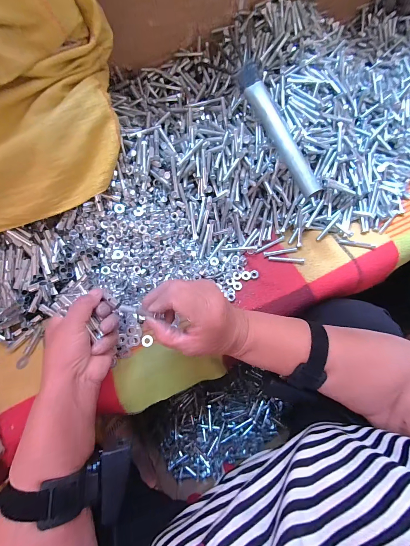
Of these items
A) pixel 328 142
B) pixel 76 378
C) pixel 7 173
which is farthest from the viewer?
pixel 328 142

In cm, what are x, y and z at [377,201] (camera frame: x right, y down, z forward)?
(30.4, -12.6, 43.4)

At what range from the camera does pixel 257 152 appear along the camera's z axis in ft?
1.227

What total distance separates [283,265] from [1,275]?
43.8cm

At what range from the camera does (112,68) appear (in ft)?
1.355

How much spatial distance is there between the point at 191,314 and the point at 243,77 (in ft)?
1.194

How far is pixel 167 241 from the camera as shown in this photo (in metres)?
0.384

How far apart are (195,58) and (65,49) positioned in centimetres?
23.6

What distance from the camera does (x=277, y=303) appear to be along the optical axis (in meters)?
0.385

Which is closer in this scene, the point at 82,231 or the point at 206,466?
the point at 82,231

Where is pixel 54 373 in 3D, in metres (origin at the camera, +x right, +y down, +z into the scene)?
(-0.156, 0.105, 0.254)

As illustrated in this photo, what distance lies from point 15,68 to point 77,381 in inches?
13.96

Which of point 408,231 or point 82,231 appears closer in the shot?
point 82,231

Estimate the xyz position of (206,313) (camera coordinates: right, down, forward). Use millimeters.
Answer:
(1, 38, 233)

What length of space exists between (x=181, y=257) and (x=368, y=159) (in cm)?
37.7

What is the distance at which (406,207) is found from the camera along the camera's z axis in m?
0.451

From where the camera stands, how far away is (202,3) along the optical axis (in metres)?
0.393

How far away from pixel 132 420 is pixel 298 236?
0.615 metres

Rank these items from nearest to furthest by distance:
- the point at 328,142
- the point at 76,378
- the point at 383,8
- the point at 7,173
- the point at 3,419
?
the point at 76,378
the point at 7,173
the point at 3,419
the point at 328,142
the point at 383,8

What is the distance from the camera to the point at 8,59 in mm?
267

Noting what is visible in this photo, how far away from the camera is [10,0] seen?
9.85 inches

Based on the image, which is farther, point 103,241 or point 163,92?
point 163,92

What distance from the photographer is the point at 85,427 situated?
26.3 centimetres
